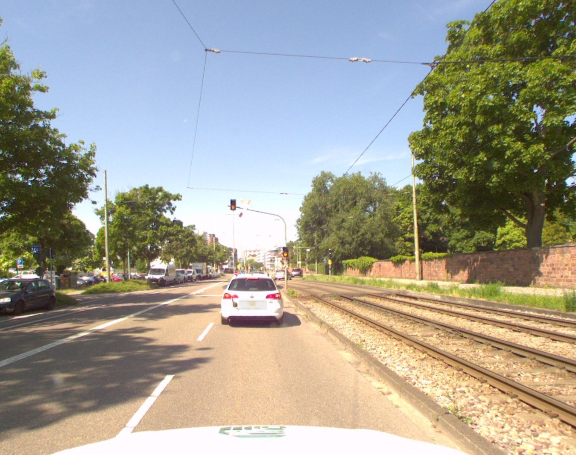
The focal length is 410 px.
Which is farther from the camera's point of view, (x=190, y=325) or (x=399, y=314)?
(x=399, y=314)

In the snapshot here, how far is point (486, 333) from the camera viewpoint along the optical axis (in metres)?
9.63

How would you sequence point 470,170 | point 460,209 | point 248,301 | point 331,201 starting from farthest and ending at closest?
point 331,201 → point 460,209 → point 470,170 → point 248,301

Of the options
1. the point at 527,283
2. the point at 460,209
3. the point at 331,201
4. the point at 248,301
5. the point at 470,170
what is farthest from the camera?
the point at 331,201

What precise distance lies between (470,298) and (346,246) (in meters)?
49.6

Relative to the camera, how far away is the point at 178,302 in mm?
18994

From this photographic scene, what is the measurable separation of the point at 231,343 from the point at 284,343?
43.5 inches

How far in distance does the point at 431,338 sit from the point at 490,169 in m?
14.9

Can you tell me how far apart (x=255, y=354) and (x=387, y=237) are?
223 feet

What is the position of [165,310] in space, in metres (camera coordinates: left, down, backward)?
(4.82, 3.18, -15.54)

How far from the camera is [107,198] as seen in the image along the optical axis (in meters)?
36.8

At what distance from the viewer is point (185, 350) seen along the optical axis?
24.7 feet

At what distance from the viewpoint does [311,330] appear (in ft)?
34.5

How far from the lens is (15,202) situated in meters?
17.7

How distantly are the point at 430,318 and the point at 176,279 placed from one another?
41581mm

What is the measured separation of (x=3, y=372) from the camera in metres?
5.70

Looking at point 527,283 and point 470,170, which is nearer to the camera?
point 470,170

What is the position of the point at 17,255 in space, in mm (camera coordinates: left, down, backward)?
(25333, 2534, -36220)

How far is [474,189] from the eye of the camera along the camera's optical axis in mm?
24787

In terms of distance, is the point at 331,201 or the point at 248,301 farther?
the point at 331,201

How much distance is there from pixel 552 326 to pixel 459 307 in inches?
198

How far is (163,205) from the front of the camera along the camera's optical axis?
50518 mm

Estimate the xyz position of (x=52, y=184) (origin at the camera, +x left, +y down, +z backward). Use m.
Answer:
(11.62, -2.08, -19.53)
